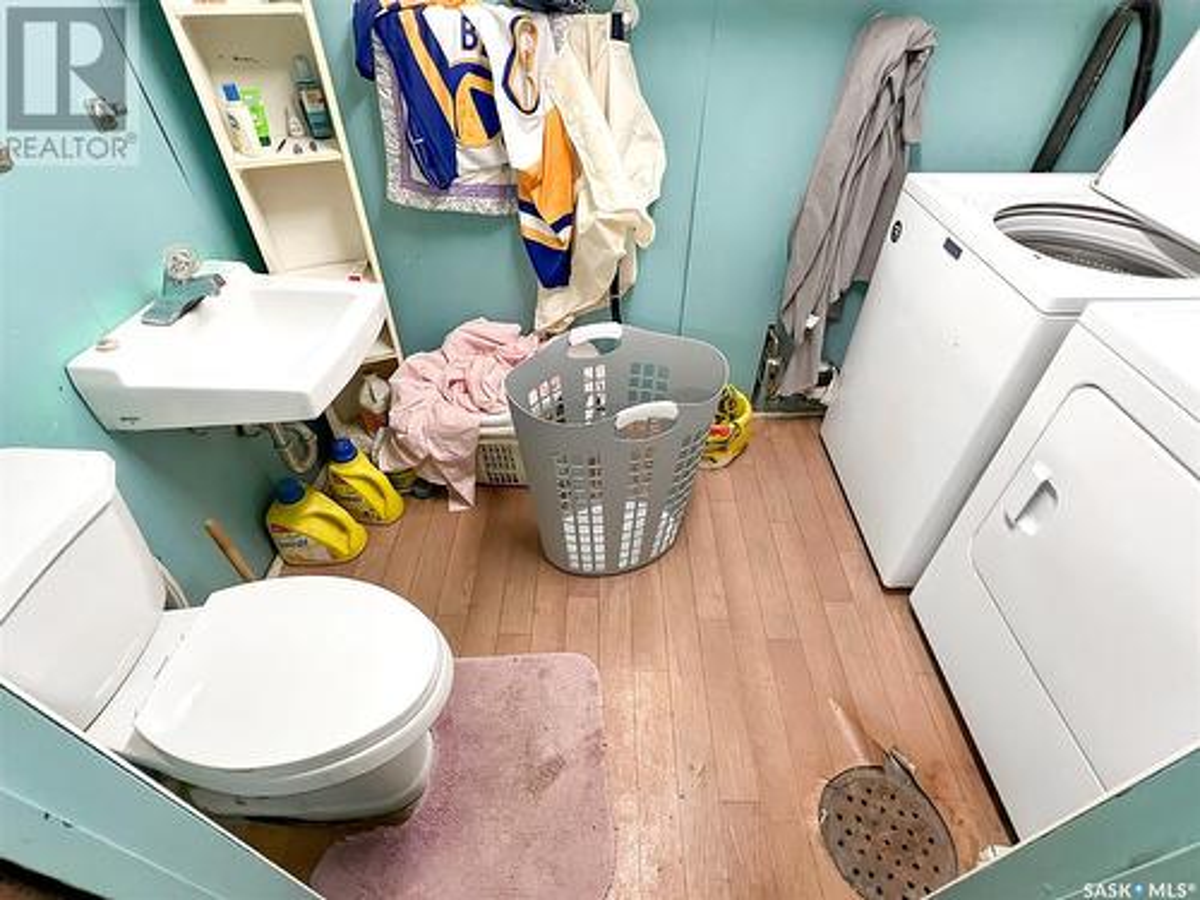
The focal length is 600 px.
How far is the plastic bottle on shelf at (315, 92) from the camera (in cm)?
148.7
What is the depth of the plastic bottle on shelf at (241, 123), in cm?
141.6
